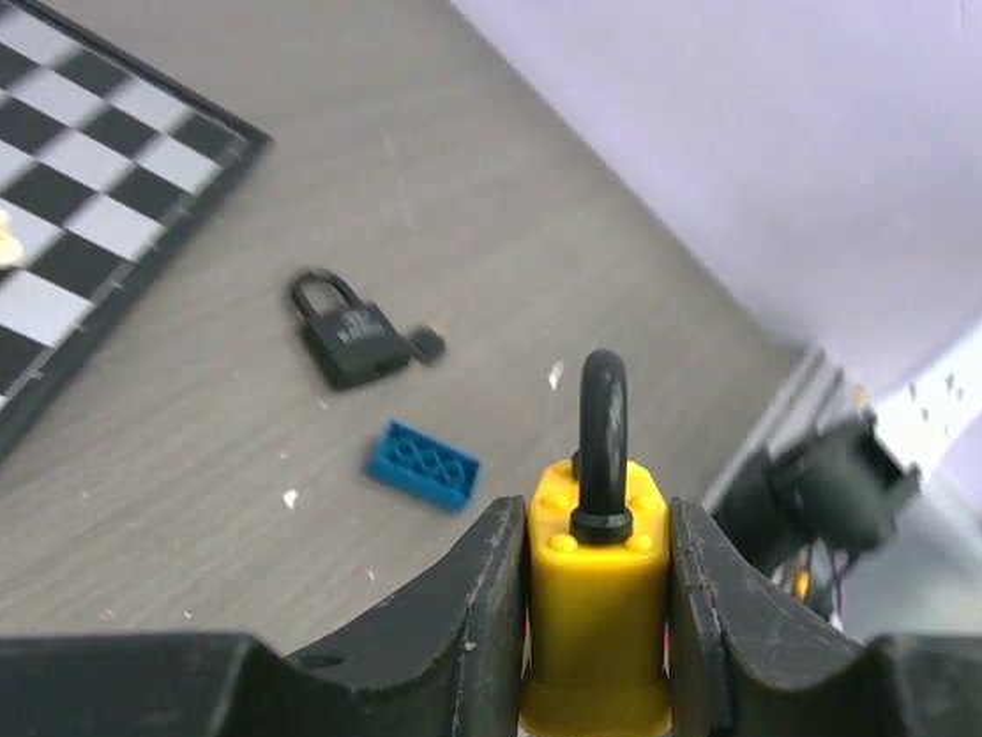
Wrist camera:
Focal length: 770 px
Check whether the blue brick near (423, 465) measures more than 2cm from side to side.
Yes

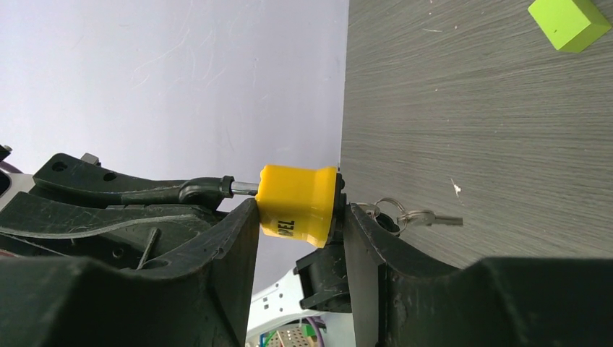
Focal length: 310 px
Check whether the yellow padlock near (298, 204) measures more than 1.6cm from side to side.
Yes

